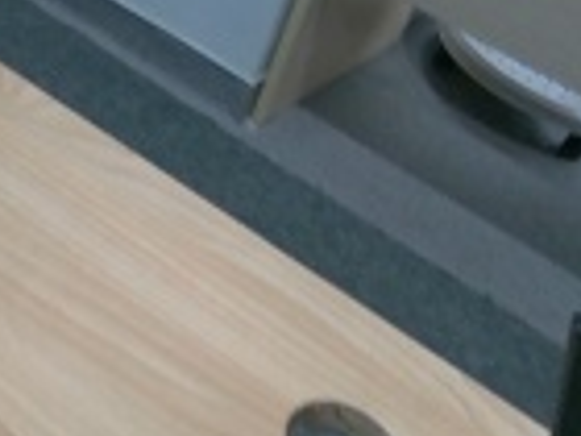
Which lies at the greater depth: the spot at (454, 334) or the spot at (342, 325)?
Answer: the spot at (454, 334)
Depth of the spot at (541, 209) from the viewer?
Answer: 6 ft
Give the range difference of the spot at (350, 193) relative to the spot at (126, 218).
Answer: 4 ft
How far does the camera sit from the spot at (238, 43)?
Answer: 5 ft
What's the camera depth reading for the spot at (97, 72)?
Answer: 5 ft
